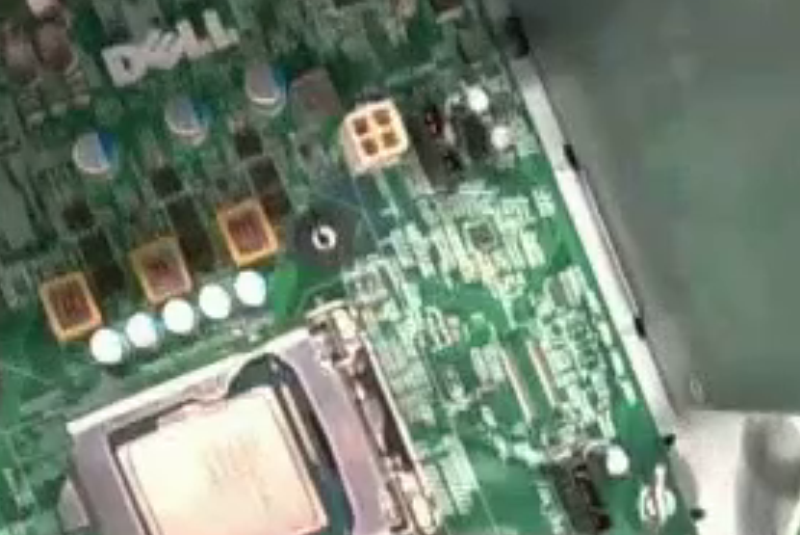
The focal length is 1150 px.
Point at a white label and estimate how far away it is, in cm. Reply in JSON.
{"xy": [177, 44], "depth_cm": 31.1}
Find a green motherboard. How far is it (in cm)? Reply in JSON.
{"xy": [226, 154], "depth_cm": 31.1}
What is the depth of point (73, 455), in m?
0.30
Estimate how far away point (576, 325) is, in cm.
31.8
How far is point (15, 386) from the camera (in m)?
0.30
